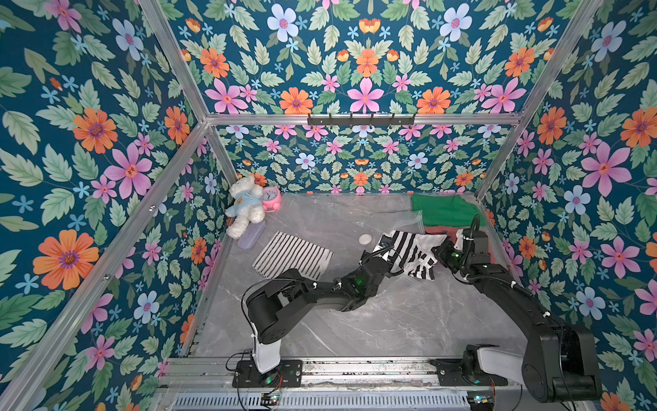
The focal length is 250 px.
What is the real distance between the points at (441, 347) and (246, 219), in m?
0.87
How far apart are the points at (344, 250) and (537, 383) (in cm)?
70.6
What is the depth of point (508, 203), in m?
1.06
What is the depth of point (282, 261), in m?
0.99
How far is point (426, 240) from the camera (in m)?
0.96
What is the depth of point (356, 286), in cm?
69.9
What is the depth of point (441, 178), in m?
1.20
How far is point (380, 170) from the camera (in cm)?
115.8
